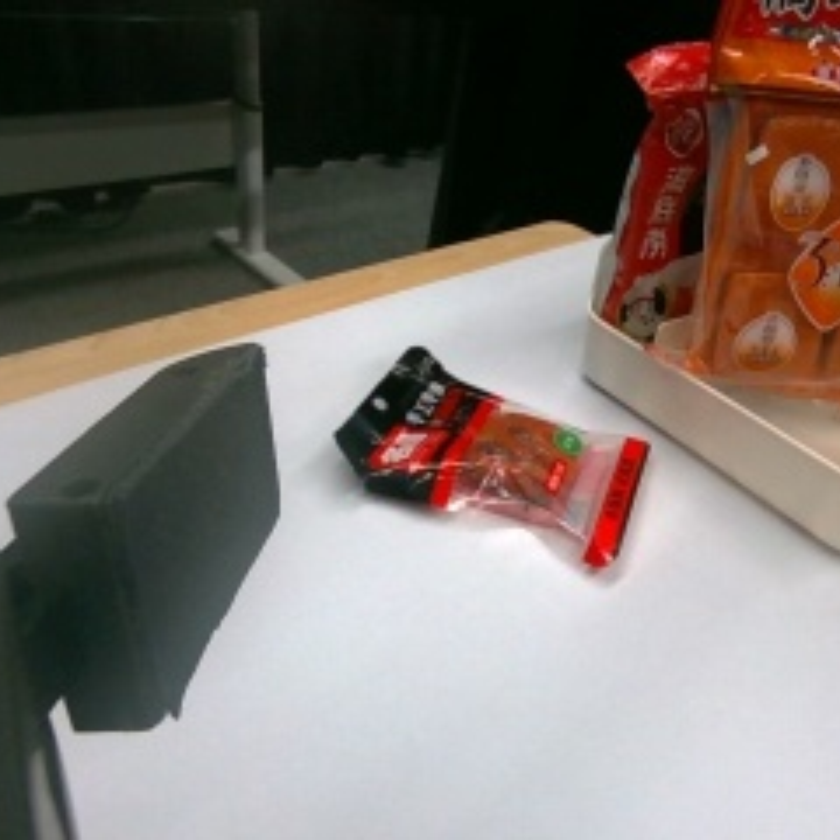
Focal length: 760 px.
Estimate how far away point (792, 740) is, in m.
0.303
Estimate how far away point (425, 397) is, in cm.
43.7
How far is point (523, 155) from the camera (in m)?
1.494
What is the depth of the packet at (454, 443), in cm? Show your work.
Actual size ≈ 15.2 cm
Endpoints: (360, 404), (628, 517)
Apparent size = √((628 − 360)² + (517 − 404)²) = 291 px
Distance = focal length × actual size / apparent size = 760 × 15.2 / 291 = 39.7 cm
